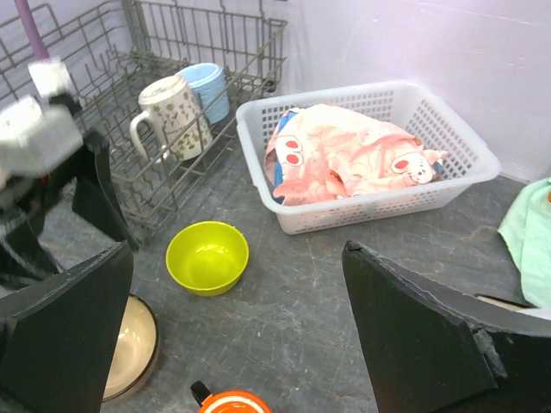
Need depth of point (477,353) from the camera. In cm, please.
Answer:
6.9 centimetres
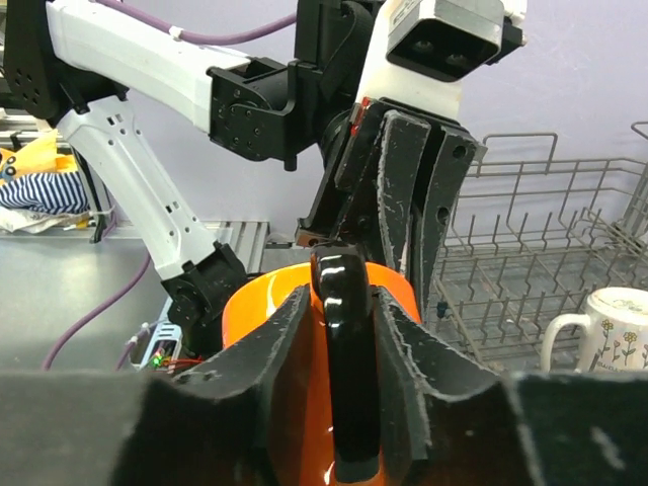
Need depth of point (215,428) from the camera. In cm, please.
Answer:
4.9 centimetres
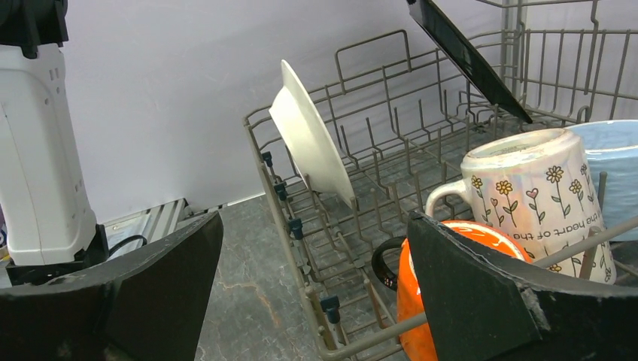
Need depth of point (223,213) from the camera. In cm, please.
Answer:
58.8 centimetres
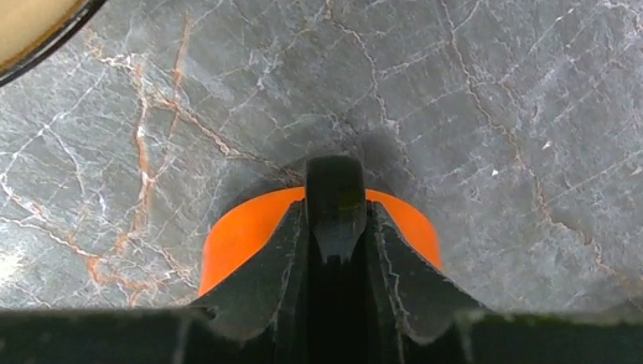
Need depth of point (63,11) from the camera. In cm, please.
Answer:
8.5 centimetres
